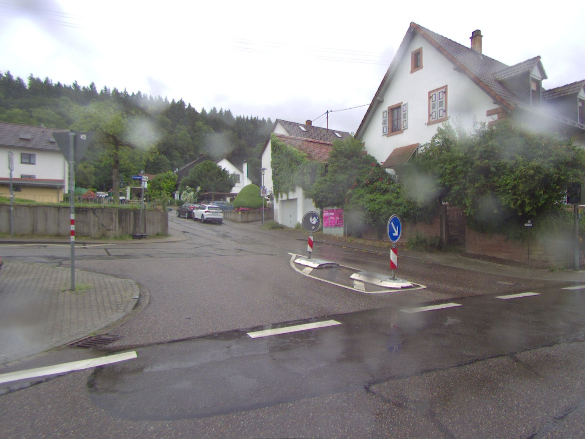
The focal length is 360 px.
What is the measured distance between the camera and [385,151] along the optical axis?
21.0 m

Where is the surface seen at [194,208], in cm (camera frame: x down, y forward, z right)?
(-96, 3284, -898)

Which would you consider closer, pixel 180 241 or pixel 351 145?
pixel 180 241

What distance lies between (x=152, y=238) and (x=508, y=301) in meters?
15.1

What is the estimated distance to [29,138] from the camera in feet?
162

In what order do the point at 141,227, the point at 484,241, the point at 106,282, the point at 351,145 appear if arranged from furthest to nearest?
the point at 351,145 → the point at 141,227 → the point at 484,241 → the point at 106,282

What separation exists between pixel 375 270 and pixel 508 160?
23.2ft

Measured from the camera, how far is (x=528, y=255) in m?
13.2

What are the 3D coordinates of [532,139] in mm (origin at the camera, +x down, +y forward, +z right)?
(-2648, 12474, 8301)

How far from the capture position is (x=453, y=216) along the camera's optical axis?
17.2 m

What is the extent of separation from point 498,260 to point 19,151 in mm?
57137

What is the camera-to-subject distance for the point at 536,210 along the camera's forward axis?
1299 cm

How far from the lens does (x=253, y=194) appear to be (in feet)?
112

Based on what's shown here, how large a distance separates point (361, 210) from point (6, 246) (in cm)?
1478

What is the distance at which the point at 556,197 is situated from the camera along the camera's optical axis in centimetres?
1258

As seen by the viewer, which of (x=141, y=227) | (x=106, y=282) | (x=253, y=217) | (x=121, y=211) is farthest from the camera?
(x=253, y=217)

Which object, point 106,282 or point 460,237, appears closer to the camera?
point 106,282

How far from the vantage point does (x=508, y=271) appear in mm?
11682

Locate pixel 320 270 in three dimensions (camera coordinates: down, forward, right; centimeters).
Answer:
(135, 992, 77)

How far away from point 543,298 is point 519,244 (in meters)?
1.96

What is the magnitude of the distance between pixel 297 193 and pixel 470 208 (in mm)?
14575

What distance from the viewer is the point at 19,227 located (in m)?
14.3
